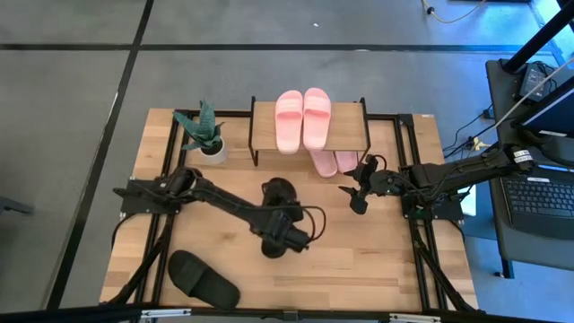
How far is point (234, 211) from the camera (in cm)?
67.1
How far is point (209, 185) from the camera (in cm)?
67.1
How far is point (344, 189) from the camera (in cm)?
90.4
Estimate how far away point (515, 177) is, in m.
0.737
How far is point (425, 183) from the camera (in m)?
0.745
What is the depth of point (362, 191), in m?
0.869
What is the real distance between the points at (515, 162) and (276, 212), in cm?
62.7
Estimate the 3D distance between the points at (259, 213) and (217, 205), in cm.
10.0
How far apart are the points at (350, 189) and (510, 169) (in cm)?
41.0
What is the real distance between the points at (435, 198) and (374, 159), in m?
0.226
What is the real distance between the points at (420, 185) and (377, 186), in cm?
11.3
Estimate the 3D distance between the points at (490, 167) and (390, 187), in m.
0.247
